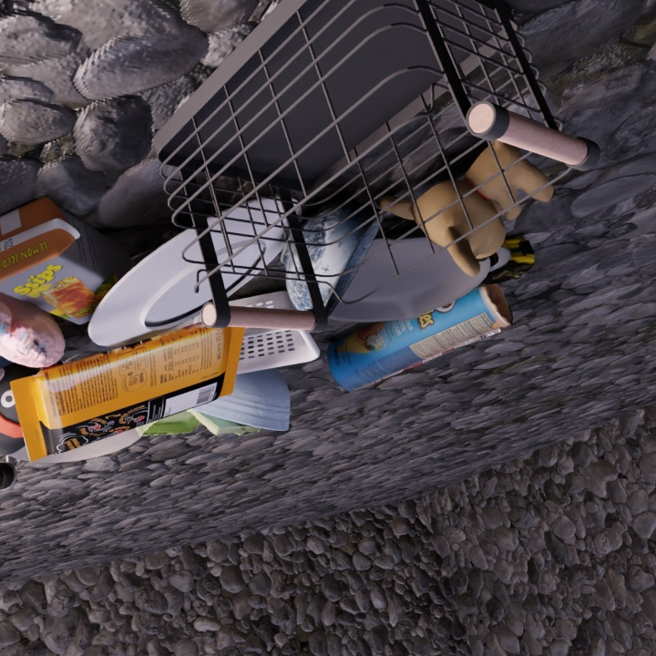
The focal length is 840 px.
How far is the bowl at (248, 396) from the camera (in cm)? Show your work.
Edges: (193, 411), (290, 411)
True size ~ 11.5 cm
Size in the image = 290 - 193 = 97 px
Depth = focal length * true size / size in the image = 840 * 11.5 / 97 = 99.6 cm
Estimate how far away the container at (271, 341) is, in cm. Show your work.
Edges: (238, 365), (320, 351)
True size ~ 8.6 cm
Size in the image = sqrt((320 - 238)**2 + (365 - 351)**2) = 83 px
Depth = focal length * true size / size in the image = 840 * 8.6 / 83 = 87.0 cm
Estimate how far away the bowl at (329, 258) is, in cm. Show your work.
Edges: (350, 212), (295, 308)
True size ~ 9.7 cm
Size in the image = sqrt((350 - 295)**2 + (308 - 212)**2) = 111 px
Depth = focal length * true size / size in the image = 840 * 9.7 / 111 = 73.4 cm
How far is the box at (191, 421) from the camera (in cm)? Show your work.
Edges: (140, 429), (257, 428)
True size ~ 15.5 cm
Size in the image = sqrt((257 - 140)**2 + (429 - 428)**2) = 117 px
Depth = focal length * true size / size in the image = 840 * 15.5 / 117 = 111.3 cm
